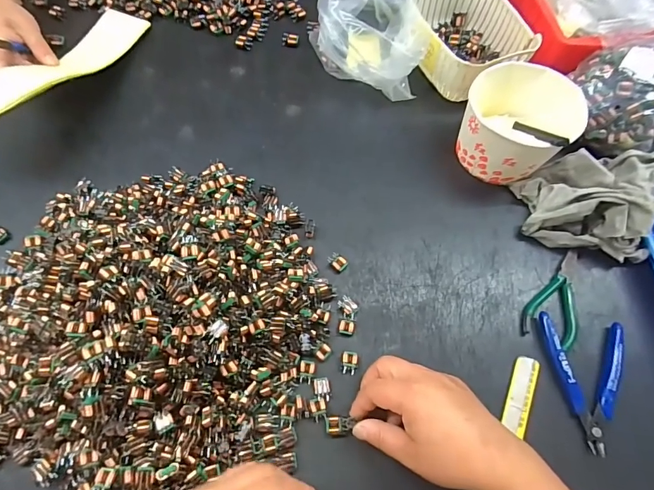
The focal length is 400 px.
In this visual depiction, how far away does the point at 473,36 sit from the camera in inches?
21.80

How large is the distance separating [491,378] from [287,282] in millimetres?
212

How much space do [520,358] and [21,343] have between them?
44.4cm

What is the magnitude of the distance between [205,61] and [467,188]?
37.8 cm

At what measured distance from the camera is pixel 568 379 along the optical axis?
0.372m

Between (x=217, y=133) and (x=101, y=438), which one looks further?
(x=217, y=133)

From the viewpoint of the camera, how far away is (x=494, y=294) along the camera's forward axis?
16.36 inches

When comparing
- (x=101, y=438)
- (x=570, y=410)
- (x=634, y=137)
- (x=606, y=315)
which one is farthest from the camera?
(x=634, y=137)

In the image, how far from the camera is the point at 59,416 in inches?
12.45

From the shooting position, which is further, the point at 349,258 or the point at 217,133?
the point at 217,133

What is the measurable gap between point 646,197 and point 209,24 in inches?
22.24

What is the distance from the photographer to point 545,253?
1.438 ft

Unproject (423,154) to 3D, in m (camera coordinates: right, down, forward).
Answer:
(0.116, -0.110, 0.490)

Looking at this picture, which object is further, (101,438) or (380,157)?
(380,157)

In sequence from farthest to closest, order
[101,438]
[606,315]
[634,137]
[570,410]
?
[634,137] → [606,315] → [570,410] → [101,438]

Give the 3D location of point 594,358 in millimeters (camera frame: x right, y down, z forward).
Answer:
(256, 109, 390)

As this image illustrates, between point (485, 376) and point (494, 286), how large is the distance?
0.307ft

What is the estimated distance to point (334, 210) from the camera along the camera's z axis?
0.457m

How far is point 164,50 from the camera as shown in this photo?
1.766 feet

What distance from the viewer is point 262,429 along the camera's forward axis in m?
0.342

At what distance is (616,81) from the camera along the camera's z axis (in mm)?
452

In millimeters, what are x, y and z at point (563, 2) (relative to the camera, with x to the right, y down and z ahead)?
(284, -292, 493)

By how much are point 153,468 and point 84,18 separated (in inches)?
23.37
